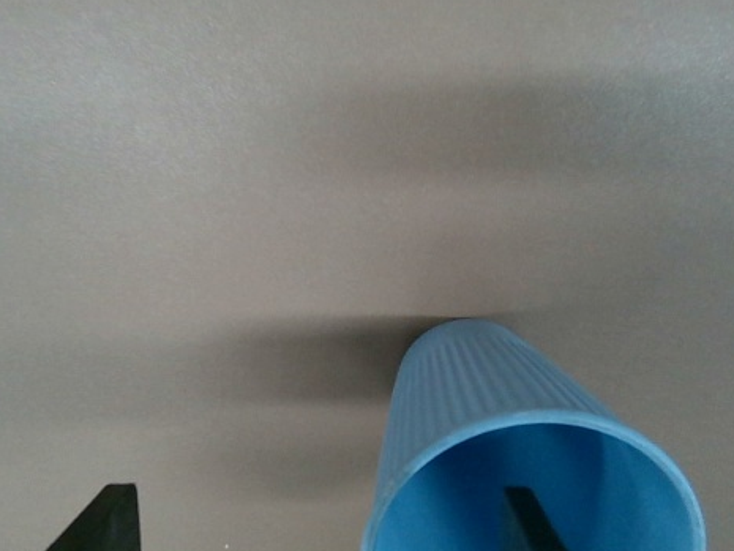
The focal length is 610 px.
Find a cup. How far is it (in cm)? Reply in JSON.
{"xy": [486, 419], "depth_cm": 13.2}
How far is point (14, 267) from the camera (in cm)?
23.3
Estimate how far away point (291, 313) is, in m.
0.239
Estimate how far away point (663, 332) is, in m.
0.242
